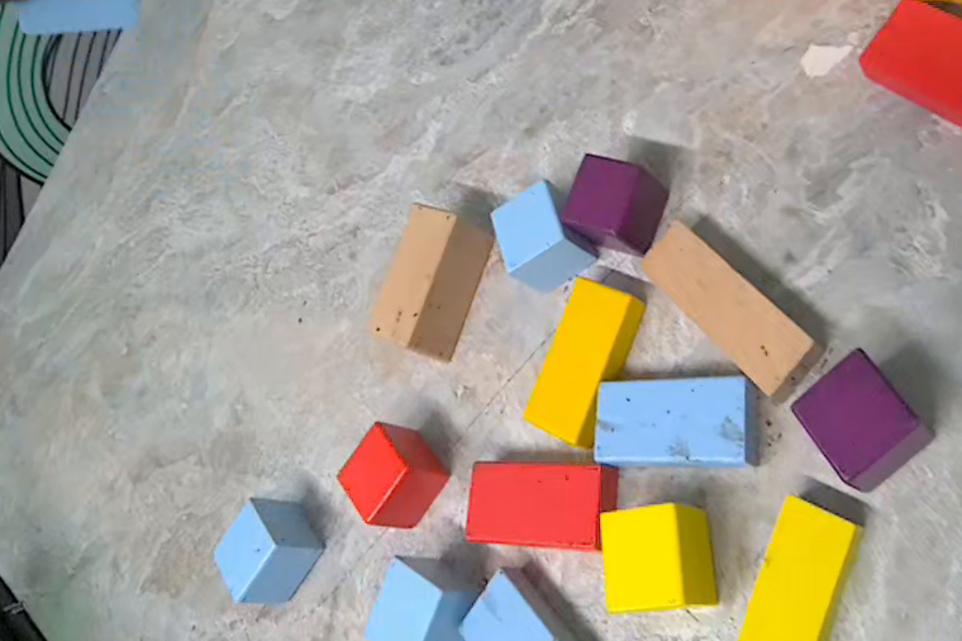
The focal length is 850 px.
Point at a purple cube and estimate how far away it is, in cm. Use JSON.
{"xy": [862, 422], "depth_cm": 26.8}
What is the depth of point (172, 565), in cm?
43.3
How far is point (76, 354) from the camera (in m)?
0.536
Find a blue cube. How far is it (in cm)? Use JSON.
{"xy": [423, 601], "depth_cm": 32.3}
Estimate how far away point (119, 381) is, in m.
0.504
